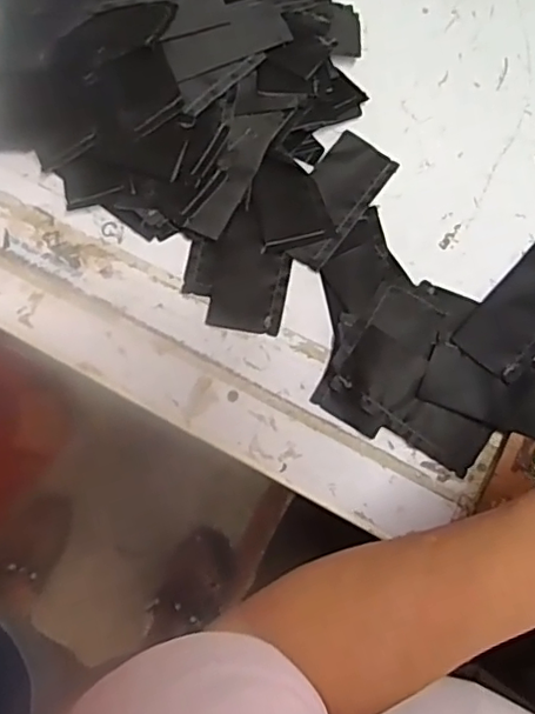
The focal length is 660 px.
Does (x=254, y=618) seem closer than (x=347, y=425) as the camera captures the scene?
Yes

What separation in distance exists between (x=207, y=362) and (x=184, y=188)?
0.137m

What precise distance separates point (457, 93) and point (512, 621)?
0.431m

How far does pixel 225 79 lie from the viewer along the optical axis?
51.6cm

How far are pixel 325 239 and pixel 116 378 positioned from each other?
0.187 m

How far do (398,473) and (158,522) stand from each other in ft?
2.625

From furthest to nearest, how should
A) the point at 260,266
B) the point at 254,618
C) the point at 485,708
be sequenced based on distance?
the point at 260,266 > the point at 485,708 > the point at 254,618

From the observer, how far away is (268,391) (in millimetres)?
487

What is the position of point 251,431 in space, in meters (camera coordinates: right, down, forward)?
(-0.010, 0.052, 0.479)

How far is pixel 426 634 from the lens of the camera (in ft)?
0.954

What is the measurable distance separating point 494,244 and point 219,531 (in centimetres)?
85.0

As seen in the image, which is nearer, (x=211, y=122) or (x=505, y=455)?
(x=505, y=455)

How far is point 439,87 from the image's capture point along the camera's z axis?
542 millimetres

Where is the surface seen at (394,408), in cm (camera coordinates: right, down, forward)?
(9.1, 3.6, 46.4)

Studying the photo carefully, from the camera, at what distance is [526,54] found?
543 millimetres

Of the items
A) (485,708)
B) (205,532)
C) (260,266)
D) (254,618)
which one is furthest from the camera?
(205,532)

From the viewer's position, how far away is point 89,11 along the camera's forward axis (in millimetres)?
536

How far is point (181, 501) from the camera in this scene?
119.3 cm

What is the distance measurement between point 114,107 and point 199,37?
8.8cm

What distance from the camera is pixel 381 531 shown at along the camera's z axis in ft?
1.496

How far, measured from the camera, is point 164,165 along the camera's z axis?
20.33 inches

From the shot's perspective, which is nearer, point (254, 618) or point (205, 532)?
point (254, 618)

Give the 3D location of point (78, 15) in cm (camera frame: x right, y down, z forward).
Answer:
(-14.9, -27.2, 53.3)
